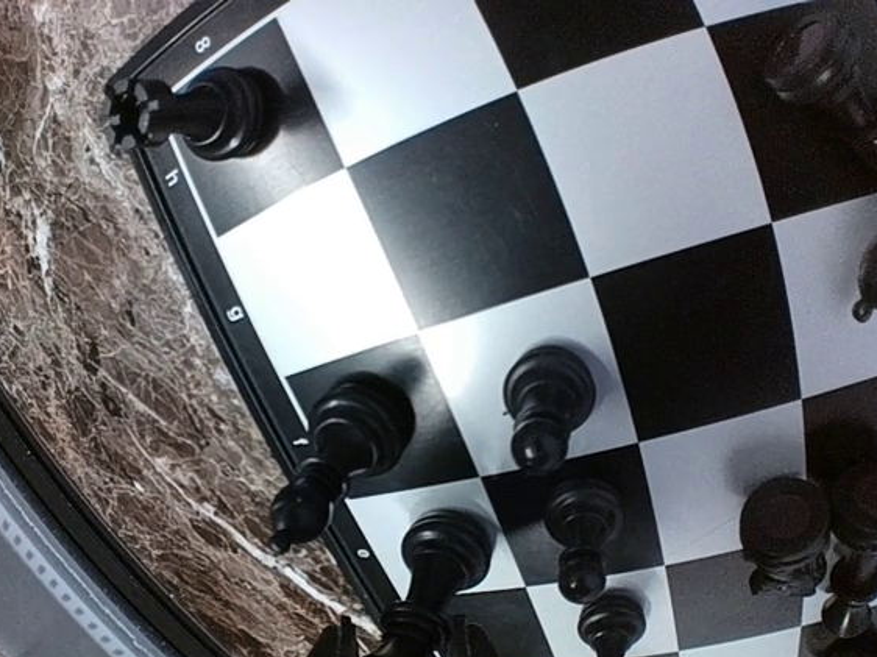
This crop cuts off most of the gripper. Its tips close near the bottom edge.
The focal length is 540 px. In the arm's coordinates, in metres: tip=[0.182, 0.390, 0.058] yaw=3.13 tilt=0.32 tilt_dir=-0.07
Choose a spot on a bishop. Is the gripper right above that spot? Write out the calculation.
Bishop: pixel (345, 436)
Where the gripper would land: (402, 647)
Error right in the picture ~ -0.015 m
Error up in the picture ~ 0.037 m
Picture right, in the arm's axes = (cos(yaw), sin(yaw)) = (cos(3.13), sin(3.13)) = (-1.000, 0.012)
Picture up, in the arm's axes = (-sin(yaw), cos(yaw)) = (-0.012, -1.000)
Move = error right * picture right + error up * picture up = -0.015 * (-1.000, 0.012) + 0.037 * (-0.012, -1.000) = (0.015, -0.037) m
Target = tip + move = (0.182, 0.390) + (0.015, -0.037) = (0.197, 0.353) m
Distance to move = sqrt(0.015**2 + (-0.037)**2) = 0.040 m
Lined up (within 0.02 m)? 0.040 >= 0.02, so no
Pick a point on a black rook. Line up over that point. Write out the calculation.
Black rook: pixel (205, 113)
Where the gripper would land: (402, 647)
Error right in the picture ~ -0.036 m
Error up in the picture ~ 0.094 m
Picture right, in the arm's axes = (cos(yaw), sin(yaw)) = (cos(3.13), sin(3.13)) = (-1.000, 0.012)
Picture up, in the arm's axes = (-sin(yaw), cos(yaw)) = (-0.012, -1.000)
Move = error right * picture right + error up * picture up = -0.036 * (-1.000, 0.012) + 0.094 * (-0.012, -1.000) = (0.035, -0.094) m
Target = tip + move = (0.182, 0.390) + (0.035, -0.094) = (0.217, 0.296) m
Distance to move = sqrt(0.035**2 + (-0.094)**2) = 0.100 m
Lined up already (within 0.02 m)? 0.100 >= 0.02, so no
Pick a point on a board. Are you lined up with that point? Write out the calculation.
Board: pixel (665, 172)
Where the gripper would land: (402, 647)
Error right in the picture ~ 0.035 m
Error up in the picture ~ 0.084 m
Picture right, in the arm's axes = (cos(yaw), sin(yaw)) = (cos(3.13), sin(3.13)) = (-1.000, 0.012)
Picture up, in the arm's axes = (-sin(yaw), cos(yaw)) = (-0.012, -1.000)
Move = error right * picture right + error up * picture up = 0.035 * (-1.000, 0.012) + 0.084 * (-0.012, -1.000) = (-0.036, -0.084) m
Target = tip + move = (0.182, 0.390) + (-0.036, -0.084) = (0.146, 0.306) m
Distance to move = sqrt((-0.036)**2 + (-0.084)**2) = 0.091 m
Lined up (within 0.02 m)? 0.091 >= 0.02, so no
